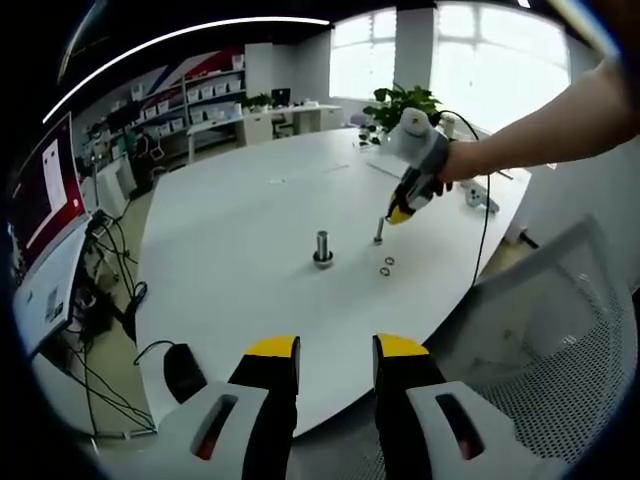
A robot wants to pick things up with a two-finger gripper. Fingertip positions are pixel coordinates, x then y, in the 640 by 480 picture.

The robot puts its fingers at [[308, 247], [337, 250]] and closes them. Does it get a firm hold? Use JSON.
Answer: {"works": true}

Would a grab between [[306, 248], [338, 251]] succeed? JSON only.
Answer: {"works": true}

